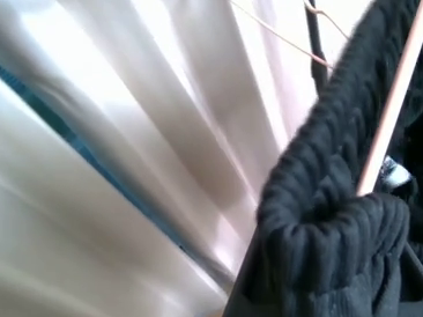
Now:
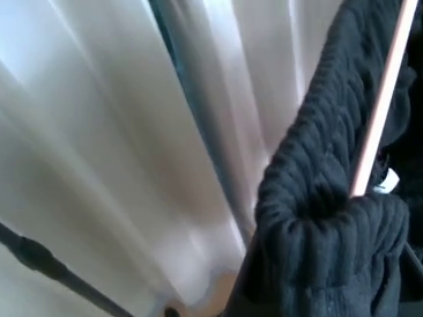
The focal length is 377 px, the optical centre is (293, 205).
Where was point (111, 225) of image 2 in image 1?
[76, 315]
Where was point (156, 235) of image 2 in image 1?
[125, 307]
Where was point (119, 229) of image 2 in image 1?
[86, 316]
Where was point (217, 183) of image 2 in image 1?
[167, 238]
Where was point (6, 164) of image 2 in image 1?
out of view
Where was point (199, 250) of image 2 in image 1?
[174, 304]
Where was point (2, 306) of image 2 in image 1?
out of view
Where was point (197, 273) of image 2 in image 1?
out of view
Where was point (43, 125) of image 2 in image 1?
out of view
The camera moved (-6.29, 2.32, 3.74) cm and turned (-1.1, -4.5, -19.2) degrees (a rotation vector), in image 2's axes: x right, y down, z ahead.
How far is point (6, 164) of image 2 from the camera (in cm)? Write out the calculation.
Same point in image 1: out of view, so can't triangulate
Depth by eye: about 61.9 cm
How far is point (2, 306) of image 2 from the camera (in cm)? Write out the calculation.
Same point in image 1: out of view, so can't triangulate
Depth by eye: about 88.4 cm
